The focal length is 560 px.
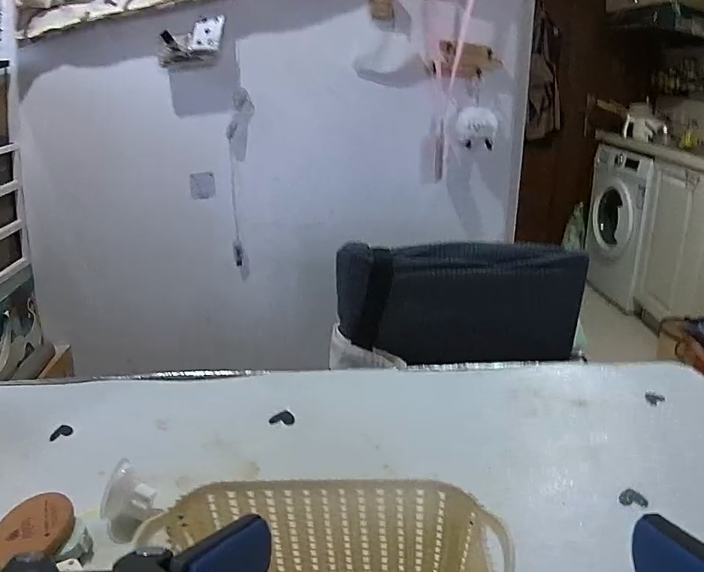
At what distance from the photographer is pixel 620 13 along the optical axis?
105.24 inches

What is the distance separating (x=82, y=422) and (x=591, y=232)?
9.792 feet

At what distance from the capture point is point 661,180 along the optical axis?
229.5 cm

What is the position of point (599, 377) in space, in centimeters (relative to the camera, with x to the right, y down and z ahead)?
(29.9, 10.7, 62.4)

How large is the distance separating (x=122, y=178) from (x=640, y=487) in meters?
1.17

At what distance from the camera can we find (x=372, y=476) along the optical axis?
479mm

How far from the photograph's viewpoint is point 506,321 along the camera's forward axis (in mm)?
803

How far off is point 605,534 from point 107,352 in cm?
123.6

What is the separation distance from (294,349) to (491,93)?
72.0 cm

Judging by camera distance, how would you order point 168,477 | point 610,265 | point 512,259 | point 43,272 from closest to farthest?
point 168,477
point 512,259
point 43,272
point 610,265

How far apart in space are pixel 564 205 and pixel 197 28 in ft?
8.70

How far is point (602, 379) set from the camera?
2.028 feet

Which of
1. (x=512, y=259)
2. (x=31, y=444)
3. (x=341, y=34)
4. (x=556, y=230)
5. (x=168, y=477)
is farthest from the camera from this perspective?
(x=556, y=230)

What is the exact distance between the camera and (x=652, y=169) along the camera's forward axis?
237.1cm

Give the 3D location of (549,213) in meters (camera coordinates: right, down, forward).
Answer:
(1.158, -0.461, 3.184)

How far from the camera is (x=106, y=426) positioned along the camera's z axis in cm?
56.4

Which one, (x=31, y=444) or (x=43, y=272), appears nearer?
(x=31, y=444)

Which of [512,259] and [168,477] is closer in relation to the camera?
[168,477]

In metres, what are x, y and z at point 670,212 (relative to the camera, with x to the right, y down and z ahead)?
(1.409, -0.382, 2.224)

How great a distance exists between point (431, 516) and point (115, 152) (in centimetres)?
111.6

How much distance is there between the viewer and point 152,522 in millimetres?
307

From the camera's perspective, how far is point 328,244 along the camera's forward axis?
123.6cm

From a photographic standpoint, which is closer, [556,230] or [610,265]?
[610,265]
